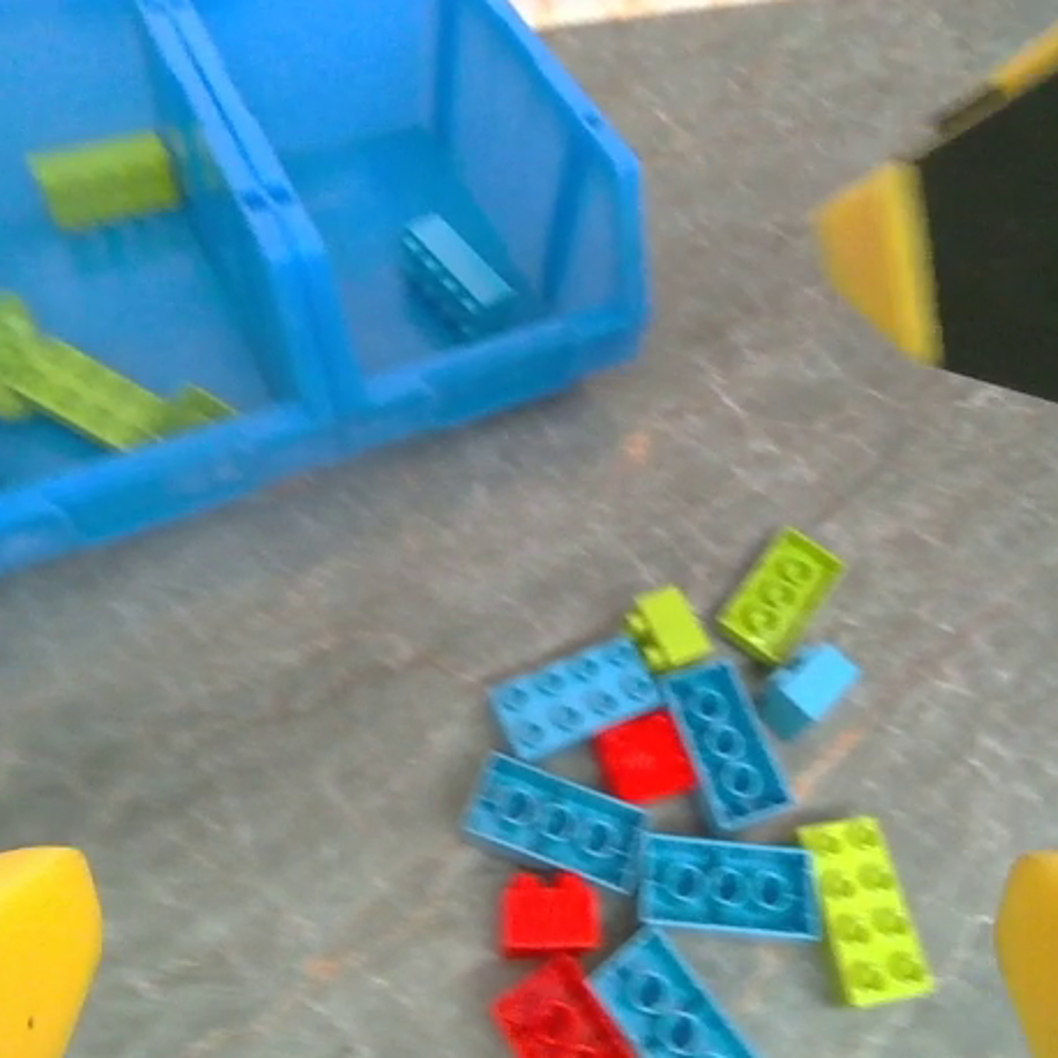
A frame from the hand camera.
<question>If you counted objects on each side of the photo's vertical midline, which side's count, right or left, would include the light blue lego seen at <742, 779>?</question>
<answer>right</answer>
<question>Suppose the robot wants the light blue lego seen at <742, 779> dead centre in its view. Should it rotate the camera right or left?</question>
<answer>right</answer>
